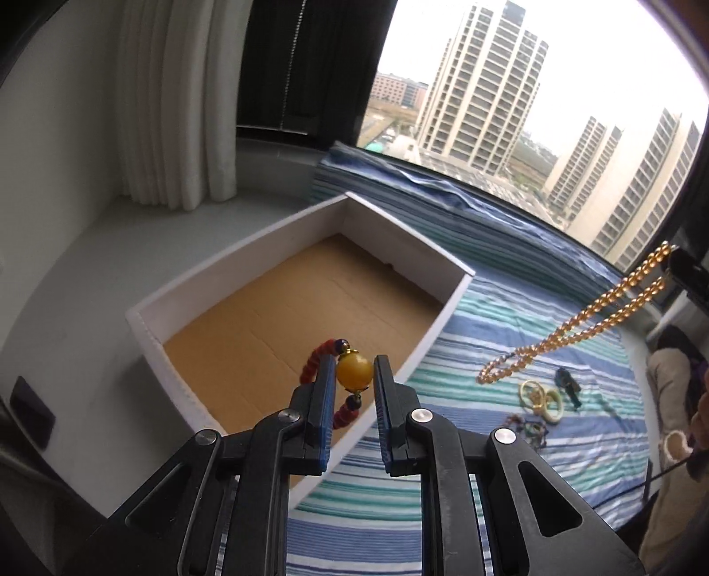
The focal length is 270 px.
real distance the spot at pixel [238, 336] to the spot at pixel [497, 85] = 82 cm
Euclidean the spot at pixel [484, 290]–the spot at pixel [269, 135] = 68 cm
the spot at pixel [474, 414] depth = 38 cm
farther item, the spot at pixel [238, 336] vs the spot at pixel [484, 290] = the spot at pixel [484, 290]
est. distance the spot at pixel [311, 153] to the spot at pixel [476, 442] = 69 cm
